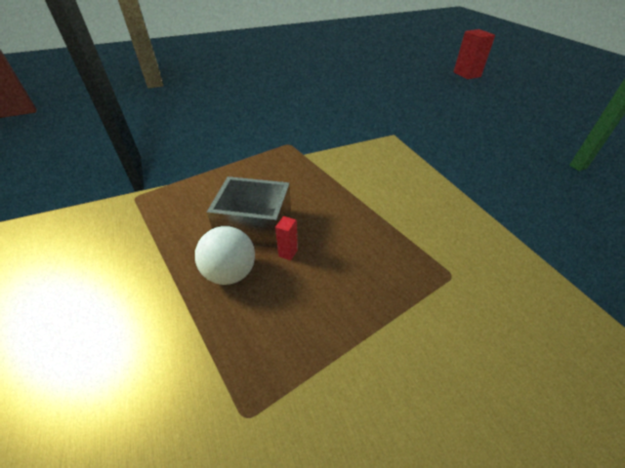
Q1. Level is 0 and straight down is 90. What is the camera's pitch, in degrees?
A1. 45

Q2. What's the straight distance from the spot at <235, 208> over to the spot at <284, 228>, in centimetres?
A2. 14

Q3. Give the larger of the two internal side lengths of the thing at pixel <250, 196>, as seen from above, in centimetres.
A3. 8

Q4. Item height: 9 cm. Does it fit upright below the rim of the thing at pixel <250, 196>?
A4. No

